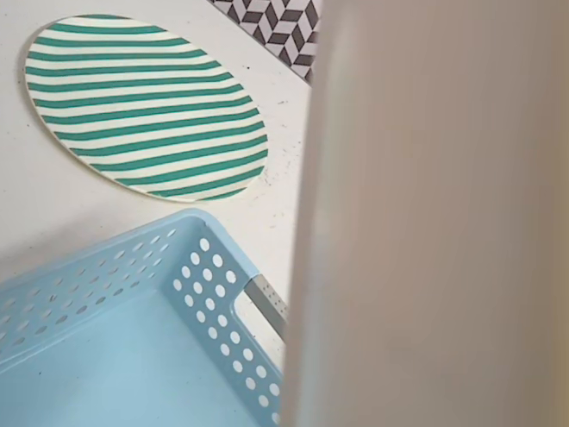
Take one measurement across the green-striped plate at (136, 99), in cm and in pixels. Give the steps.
Actual span ≈ 26.9 cm
Edges: (27, 52), (264, 164)
Span in pixels = √((264 − 27)² + (164 − 52)²) = 262 px
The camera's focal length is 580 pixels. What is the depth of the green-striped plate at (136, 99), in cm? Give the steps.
Distance = focal length × actual span / span in pixels = 580 × 26.9 / 262 = 59.5 cm
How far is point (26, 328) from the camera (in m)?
0.358
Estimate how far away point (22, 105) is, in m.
0.531
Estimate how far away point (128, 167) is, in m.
0.541
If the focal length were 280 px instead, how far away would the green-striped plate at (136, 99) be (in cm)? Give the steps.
Distance = focal length × actual span / span in pixels = 280 × 26.9 / 262 = 28.7 cm
